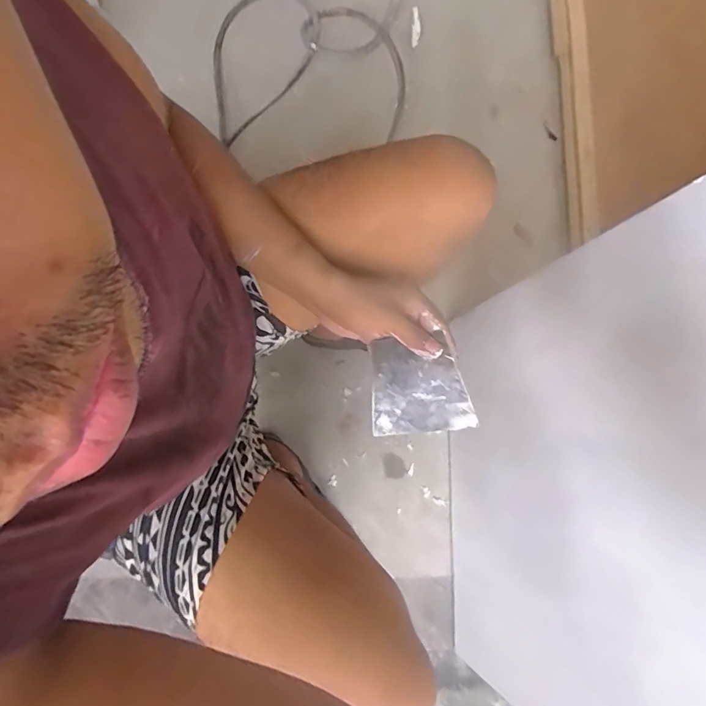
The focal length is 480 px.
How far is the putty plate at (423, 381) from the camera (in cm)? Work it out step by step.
Edges: (371, 417), (477, 417)
Real span ≈ 10.7 cm
Apparent span = 477 - 371 = 106 px
Distance = focal length · real span / apparent span = 480 · 10.7 / 106 = 48.5 cm
